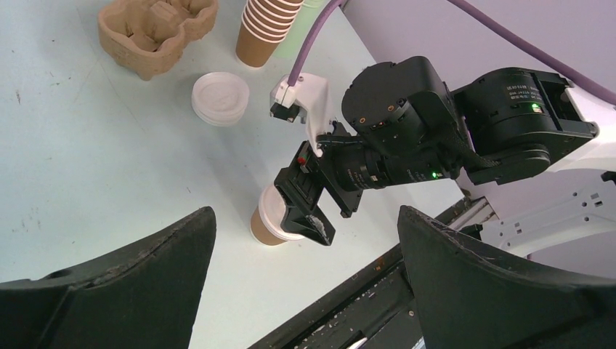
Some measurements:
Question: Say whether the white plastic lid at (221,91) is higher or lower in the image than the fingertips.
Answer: higher

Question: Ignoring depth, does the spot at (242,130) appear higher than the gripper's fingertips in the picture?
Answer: yes

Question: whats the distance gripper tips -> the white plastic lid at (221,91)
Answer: 0.447 m

